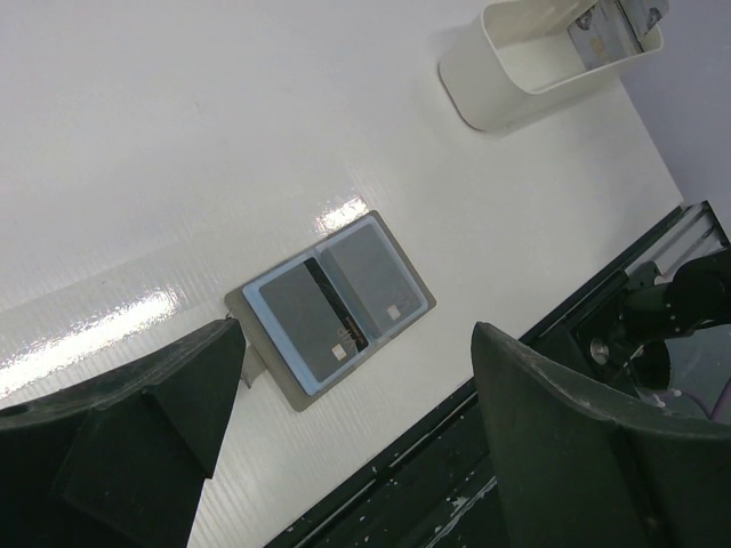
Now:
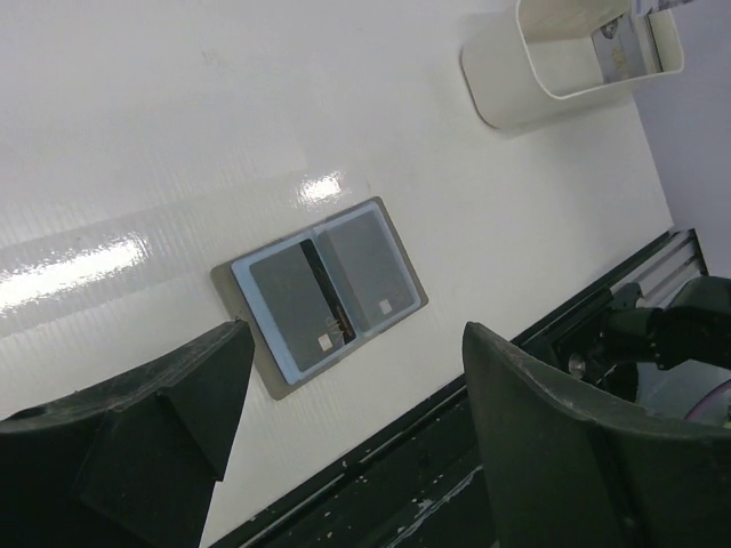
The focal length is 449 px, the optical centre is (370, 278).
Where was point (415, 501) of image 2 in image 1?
[449, 500]
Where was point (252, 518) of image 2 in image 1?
[289, 529]
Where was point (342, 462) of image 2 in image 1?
[371, 468]
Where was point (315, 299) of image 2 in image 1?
[325, 313]
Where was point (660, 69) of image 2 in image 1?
[641, 50]
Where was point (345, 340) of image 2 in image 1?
[358, 348]
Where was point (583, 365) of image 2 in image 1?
[605, 349]
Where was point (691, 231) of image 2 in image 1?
[704, 203]
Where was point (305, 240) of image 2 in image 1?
[309, 259]
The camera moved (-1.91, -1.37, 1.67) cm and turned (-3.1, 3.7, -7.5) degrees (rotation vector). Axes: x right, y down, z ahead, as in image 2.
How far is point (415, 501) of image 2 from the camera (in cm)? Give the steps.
Same point in image 1: (449, 500)
Lens distortion: small
Corrected for the turn = (449, 500) rotated by (3.1, -3.7, 7.5) degrees = (391, 475)
Parallax in y = 475 − 501 = -26 px
Pixels from centre = 475 − 278 = 197 px
Depth = (focal length × move down − pixels from centre × move ahead) / parallax = (449 × (-1.37) − 197 × 1.67) / (-26) = (-615.13 − 328.99) / (-26) = -944.12 / (-26) = 36.3 cm
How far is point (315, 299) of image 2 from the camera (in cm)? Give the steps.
Same point in image 1: (325, 313)
Lens distortion: small
Corrected for the turn = (325, 313) rotated by (3.1, -3.7, 7.5) degrees = (293, 281)
Parallax in x = 293 − 315 = -22 px
Pixels from centre = 293 − 370 = -77 px
Depth = (focal length × move right − pixels from centre × move ahead) / parallax = (449 × (-1.91) − (-77) × 1.67) / (-22) = (-857.59 − (-128.59)) / (-22) = -729 / (-22) = 33.1 cm
